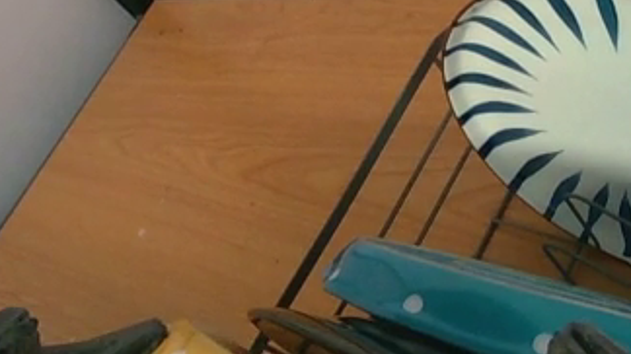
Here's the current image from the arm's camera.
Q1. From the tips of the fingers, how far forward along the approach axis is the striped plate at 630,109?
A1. 25cm

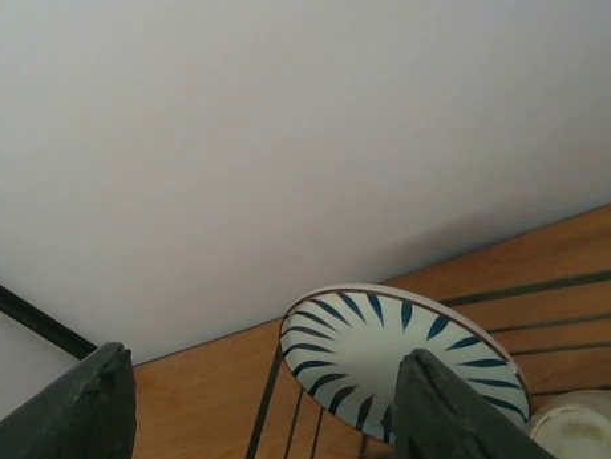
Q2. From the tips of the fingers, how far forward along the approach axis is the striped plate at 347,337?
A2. 26cm

